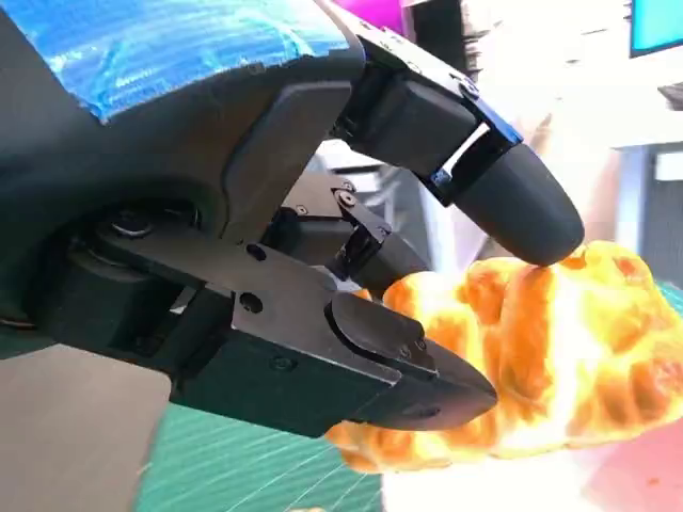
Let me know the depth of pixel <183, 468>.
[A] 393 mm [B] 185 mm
A
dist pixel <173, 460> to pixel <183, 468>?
18 mm
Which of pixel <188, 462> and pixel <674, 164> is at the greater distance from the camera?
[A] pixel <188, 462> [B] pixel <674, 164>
B
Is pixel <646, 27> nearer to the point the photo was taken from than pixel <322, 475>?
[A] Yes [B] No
B
